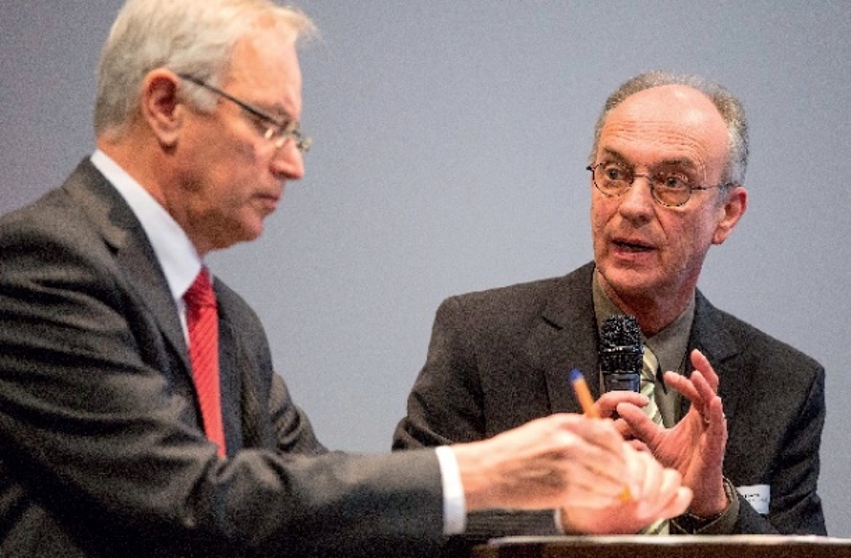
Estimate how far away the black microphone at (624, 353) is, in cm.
502.3
